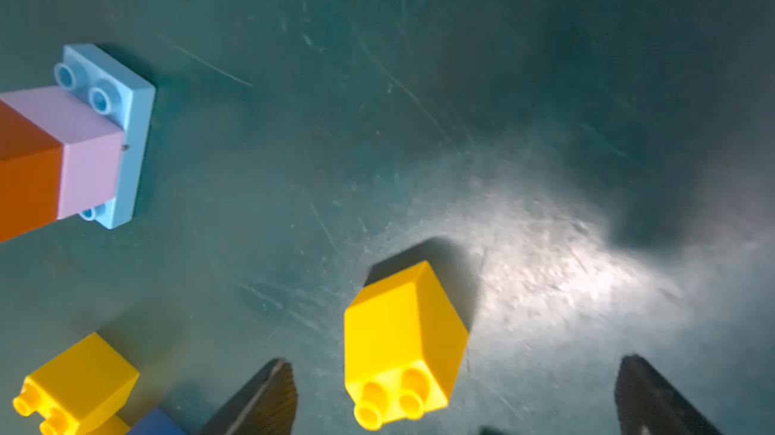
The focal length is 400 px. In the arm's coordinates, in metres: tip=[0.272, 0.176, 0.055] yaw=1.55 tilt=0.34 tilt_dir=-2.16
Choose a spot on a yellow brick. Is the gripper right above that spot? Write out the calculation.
Yellow brick: at (404, 344)
Going straight down, the gripper lands at: (482, 282)
Error right in the image ~ -0.018 m
Error up in the image ~ -0.007 m
Image right, in the arm's axes = (cos(yaw), sin(yaw)) = (cos(1.55), sin(1.55)) = (0.021, 1.000)
Image up, in the arm's axes = (-sin(yaw), cos(yaw)) = (-1.000, 0.021)
Move = error right * image right + error up * image up = -0.018 * (0.021, 1.000) + (-0.007) * (-1.000, 0.021) = (0.007, -0.018) m
New position = tip + move = (0.272, 0.176) + (0.007, -0.018) = (0.279, 0.158) m
Distance to move = sqrt(0.007**2 + (-0.018)**2) = 0.019 m
Lined up (within 0.02 m)? 0.019 < 0.02, so yes
